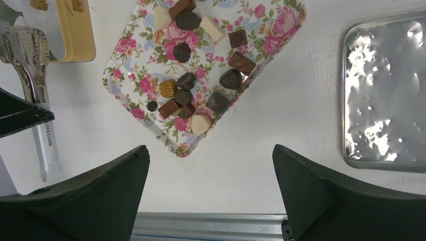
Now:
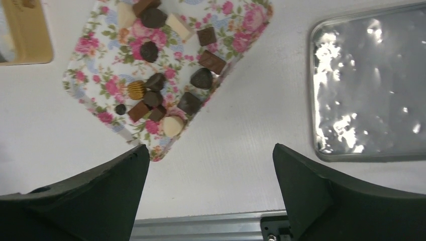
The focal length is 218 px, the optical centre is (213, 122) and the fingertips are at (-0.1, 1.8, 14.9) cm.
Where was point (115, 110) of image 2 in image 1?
[147, 106]
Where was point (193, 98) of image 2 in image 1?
[221, 97]
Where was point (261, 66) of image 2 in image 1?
[291, 68]
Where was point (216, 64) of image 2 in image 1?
[245, 65]
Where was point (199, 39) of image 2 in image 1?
[230, 41]
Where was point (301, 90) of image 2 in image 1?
[331, 94]
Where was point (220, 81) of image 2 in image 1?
[249, 82]
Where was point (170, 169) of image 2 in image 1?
[195, 165]
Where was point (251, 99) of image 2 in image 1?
[279, 101]
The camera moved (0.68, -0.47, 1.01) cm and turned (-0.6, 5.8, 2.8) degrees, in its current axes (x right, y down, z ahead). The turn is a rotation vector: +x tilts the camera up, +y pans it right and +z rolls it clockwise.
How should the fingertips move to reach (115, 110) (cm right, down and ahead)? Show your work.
In image 1: (147, 106)
Lens distortion: small
Corrected for the turn = (147, 106) rotated by (0.6, -5.8, -2.8) degrees = (121, 107)
Parallax in x = 121 − 115 = 6 px, too small to triangulate
Depth ≈ 35.9 cm
Right of the camera = (x − centre x) × depth ÷ focal length = (115 − 213) × 35.9 ÷ 218 = -16.1 cm
Down from the camera = (y − centre y) × depth ÷ focal length = (110 − 122) × 35.9 ÷ 218 = -2.0 cm
Offset = (right, down, depth) − fingertips = (-16.1, -2.0, 35.9) − (-0.1, 1.8, 14.9) = (-16.0, -3.8, 21.0) cm
If I closed now, would that point be between the fingertips? no
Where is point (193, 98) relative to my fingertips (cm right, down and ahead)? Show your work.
In image 1: (221, 97)
Lens distortion: small
Corrected for the turn = (221, 97) rotated by (0.6, -5.8, -2.8) degrees = (198, 95)
Parallax in x = 198 − 193 = 5 px, too small to triangulate
Depth ≈ 30.9 cm
Right of the camera = (x − centre x) × depth ÷ focal length = (193 − 213) × 30.9 ÷ 218 = -2.8 cm
Down from the camera = (y − centre y) × depth ÷ focal length = (98 − 122) × 30.9 ÷ 218 = -3.4 cm
Offset = (right, down, depth) − fingertips = (-2.8, -3.4, 30.9) − (-0.1, 1.8, 14.9) = (-2.7, -5.2, 16.0) cm
If I closed now, would that point be between the fingertips? no
